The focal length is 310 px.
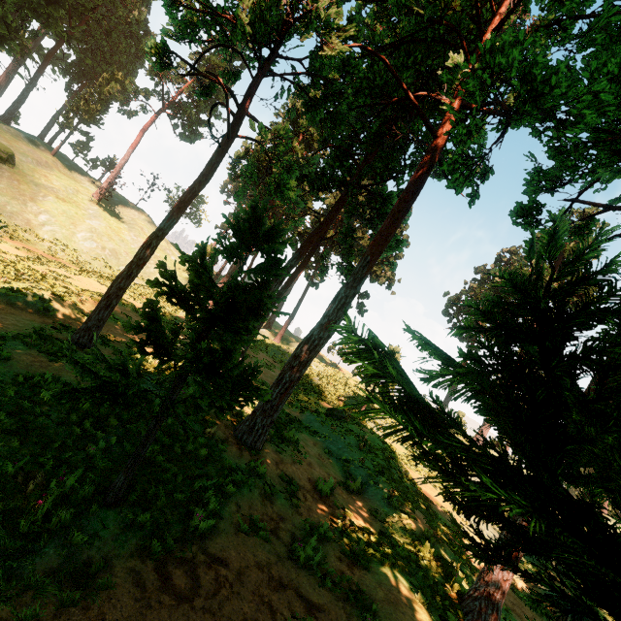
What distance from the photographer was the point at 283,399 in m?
10.8

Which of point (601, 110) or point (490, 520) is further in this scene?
point (601, 110)

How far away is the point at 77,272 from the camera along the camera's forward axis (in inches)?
1022

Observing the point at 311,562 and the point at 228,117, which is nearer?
the point at 311,562

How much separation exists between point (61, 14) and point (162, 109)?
2139 centimetres

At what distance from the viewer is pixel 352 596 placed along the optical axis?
6.77 metres

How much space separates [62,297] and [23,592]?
1390 centimetres

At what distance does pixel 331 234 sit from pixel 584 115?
33.3m

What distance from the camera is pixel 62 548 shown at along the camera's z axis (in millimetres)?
4668

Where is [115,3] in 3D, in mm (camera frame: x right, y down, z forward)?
(-29429, -46455, 46969)

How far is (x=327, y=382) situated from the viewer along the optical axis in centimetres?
2964

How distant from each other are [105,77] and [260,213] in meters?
61.6

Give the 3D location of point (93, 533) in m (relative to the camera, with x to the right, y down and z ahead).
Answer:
(-3.51, 3.60, 5.02)

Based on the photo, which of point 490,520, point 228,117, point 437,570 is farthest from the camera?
point 228,117

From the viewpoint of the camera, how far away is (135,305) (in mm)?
22688

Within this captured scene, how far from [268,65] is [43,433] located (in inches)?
584

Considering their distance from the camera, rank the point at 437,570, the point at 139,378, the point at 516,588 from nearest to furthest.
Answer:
the point at 139,378 < the point at 437,570 < the point at 516,588

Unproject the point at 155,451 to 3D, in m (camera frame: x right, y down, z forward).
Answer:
(-3.45, 3.15, 6.93)

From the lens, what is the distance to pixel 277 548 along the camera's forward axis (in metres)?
7.08

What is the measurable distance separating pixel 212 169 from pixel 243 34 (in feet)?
15.1

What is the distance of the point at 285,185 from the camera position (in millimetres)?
12102

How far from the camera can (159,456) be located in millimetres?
6965

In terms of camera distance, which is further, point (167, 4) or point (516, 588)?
point (516, 588)
